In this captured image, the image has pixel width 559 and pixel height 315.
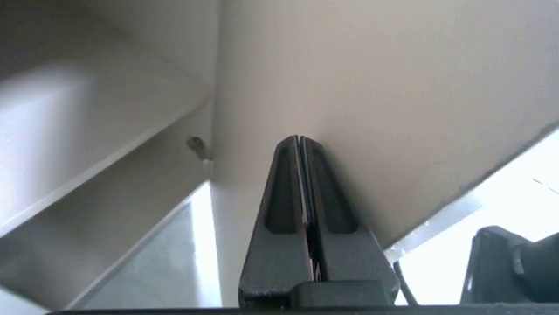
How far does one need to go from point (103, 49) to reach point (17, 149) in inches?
8.19

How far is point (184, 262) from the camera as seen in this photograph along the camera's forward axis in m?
0.659

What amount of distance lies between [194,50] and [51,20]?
10.11 inches

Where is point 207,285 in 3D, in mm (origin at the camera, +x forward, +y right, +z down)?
(656, -162, 285)

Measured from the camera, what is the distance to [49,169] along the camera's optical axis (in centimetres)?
33.0

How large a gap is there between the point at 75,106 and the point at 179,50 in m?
0.166

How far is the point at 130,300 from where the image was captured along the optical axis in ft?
1.930

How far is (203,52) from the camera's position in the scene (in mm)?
419

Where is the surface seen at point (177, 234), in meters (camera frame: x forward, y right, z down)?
(0.676, -0.237, 0.173)

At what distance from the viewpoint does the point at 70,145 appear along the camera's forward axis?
0.353 m

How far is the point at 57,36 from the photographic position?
1.465 feet

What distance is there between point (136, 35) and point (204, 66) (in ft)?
0.457

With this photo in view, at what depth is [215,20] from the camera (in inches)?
14.67

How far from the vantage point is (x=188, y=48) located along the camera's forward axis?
0.427 m

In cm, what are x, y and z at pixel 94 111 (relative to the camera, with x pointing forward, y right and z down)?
(39.0, -25.1, -6.9)

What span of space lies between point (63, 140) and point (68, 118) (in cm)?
3.7

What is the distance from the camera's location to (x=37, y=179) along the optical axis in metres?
0.320
